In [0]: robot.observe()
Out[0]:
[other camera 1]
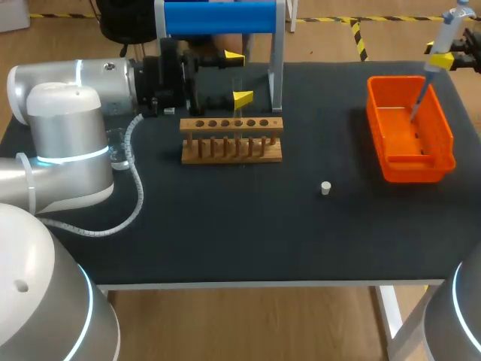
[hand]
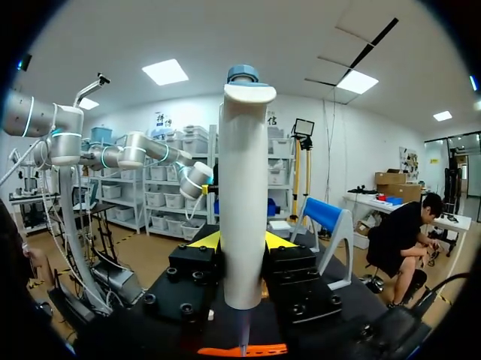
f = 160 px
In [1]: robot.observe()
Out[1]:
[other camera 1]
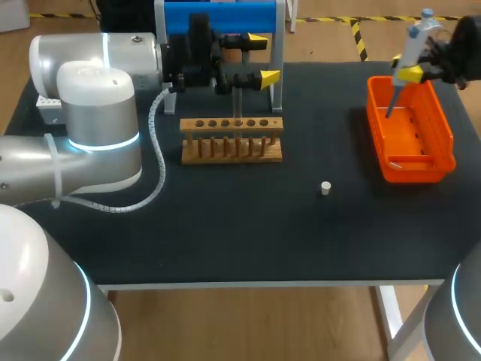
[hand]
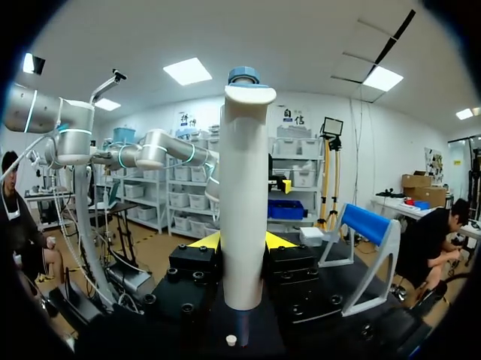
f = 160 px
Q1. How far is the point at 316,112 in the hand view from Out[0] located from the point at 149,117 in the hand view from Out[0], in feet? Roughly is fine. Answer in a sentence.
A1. The 3D distance between the point at 316,112 in the hand view from Out[0] and the point at 149,117 in the hand view from Out[0] comes to 11 ft.

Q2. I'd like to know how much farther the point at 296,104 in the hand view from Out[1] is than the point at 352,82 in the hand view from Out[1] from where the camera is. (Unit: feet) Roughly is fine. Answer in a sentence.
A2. Taking the point at 352,82 in the hand view from Out[1] as the reference, the point at 296,104 in the hand view from Out[1] is farther away by 2 ft.

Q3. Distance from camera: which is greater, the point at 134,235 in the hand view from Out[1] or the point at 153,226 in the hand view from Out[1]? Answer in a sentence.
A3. Of the two, the point at 134,235 in the hand view from Out[1] and the point at 153,226 in the hand view from Out[1], the farther is the point at 153,226 in the hand view from Out[1].

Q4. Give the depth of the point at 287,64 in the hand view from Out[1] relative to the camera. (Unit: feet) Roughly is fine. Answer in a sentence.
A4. The distance from the camera to the point at 287,64 in the hand view from Out[1] comes out to 6 ft.

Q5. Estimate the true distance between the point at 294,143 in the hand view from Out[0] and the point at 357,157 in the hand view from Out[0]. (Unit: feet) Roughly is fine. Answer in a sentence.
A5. Between the point at 294,143 in the hand view from Out[0] and the point at 357,157 in the hand view from Out[0], the distance is 6 ft.

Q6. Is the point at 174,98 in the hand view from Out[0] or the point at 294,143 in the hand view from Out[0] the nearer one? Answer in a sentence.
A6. Comparing how far the point at 174,98 in the hand view from Out[0] and the point at 294,143 in the hand view from Out[0] are from the camera, the nearer is the point at 294,143 in the hand view from Out[0].

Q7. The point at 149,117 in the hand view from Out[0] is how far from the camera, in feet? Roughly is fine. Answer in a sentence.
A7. From the lens, the point at 149,117 in the hand view from Out[0] is about 9 ft away.

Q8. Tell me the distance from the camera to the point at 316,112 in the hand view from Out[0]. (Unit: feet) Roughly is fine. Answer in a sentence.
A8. Measured from the camera, the point at 316,112 in the hand view from Out[0] is 9 ft away.

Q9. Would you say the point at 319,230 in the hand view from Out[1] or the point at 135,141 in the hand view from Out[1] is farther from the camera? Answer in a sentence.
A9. Comparing the point at 135,141 in the hand view from Out[1] and the point at 319,230 in the hand view from Out[1], the more distant object is the point at 135,141 in the hand view from Out[1].

